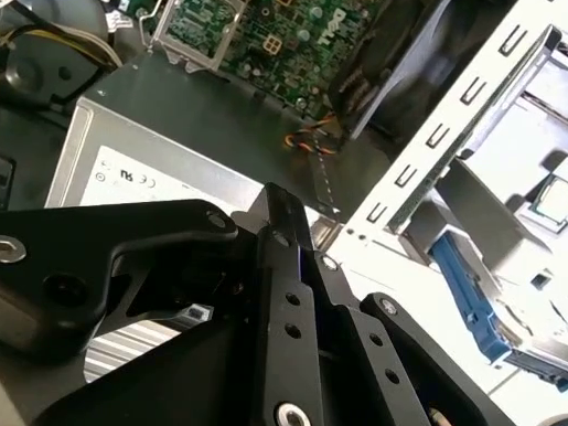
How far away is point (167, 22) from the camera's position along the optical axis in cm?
29.3

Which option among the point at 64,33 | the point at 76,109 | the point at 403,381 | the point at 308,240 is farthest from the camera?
the point at 64,33

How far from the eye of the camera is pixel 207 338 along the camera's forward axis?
0.263 feet

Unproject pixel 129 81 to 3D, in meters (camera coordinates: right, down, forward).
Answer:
(-0.085, -0.072, 0.236)

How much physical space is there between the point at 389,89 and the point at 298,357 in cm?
15.3

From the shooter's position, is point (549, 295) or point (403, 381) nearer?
point (403, 381)

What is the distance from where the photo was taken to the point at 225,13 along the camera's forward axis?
308 mm

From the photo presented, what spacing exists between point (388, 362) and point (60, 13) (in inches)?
13.40

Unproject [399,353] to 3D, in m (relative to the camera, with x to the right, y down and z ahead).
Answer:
(0.028, 0.034, 0.106)

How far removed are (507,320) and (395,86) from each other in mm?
203

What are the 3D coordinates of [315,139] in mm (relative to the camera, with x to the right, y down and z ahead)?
(21, -50, 301)

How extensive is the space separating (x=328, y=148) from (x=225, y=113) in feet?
0.235

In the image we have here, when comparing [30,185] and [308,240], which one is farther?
[30,185]

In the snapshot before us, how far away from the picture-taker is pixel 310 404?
0.066m

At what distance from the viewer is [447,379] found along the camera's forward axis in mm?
96

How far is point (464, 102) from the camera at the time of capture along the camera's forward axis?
0.610 ft

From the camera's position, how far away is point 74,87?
0.340m

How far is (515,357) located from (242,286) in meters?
0.259

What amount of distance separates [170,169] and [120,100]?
41 mm

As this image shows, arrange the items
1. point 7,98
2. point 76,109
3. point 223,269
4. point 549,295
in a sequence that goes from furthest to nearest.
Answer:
point 549,295, point 7,98, point 76,109, point 223,269

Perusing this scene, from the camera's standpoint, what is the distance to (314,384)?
0.070 metres

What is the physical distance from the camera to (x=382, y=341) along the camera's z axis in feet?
0.307

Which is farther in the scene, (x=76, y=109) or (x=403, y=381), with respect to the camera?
(x=76, y=109)
